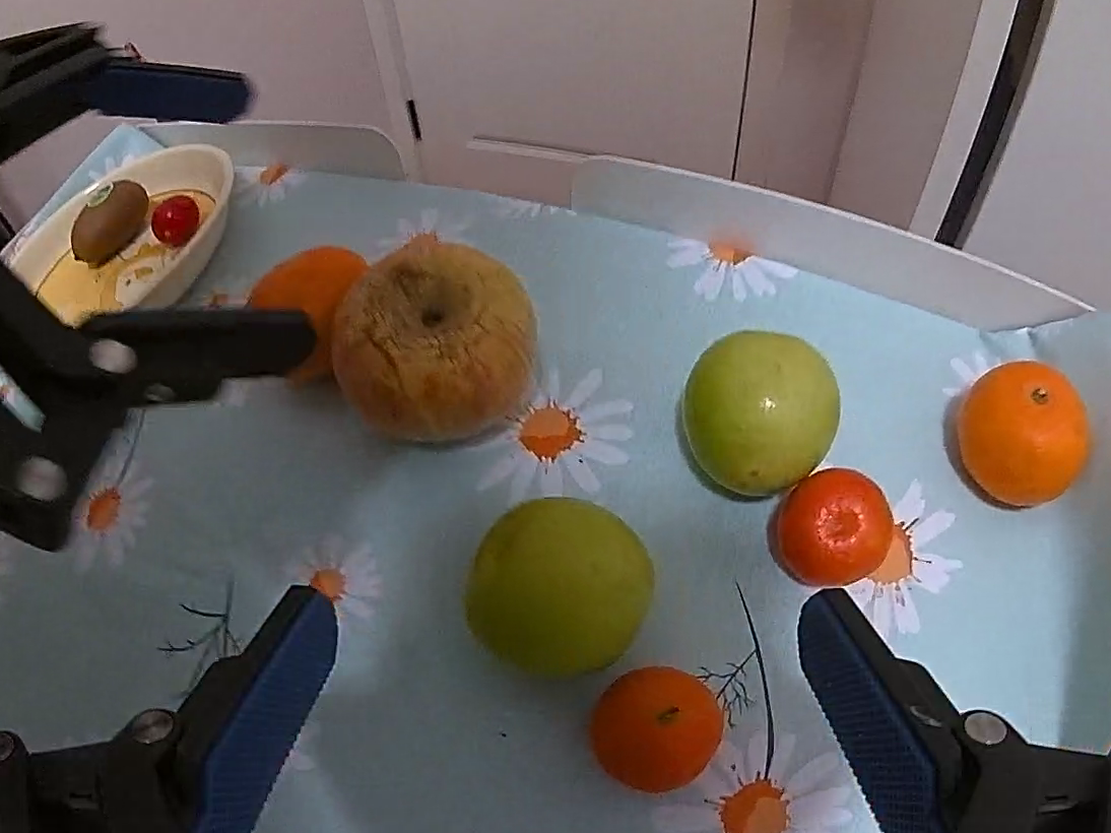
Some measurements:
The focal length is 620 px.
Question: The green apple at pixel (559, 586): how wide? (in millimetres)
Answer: ~49 millimetres

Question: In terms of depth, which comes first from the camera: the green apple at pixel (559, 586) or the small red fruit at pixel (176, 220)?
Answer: the green apple

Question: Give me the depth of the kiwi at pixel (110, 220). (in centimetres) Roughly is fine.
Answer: ~30 centimetres

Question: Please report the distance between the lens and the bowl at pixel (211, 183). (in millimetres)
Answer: ~332 millimetres

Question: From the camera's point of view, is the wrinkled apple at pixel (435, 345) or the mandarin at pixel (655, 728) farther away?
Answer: the wrinkled apple

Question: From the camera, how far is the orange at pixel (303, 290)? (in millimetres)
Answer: ~222 millimetres

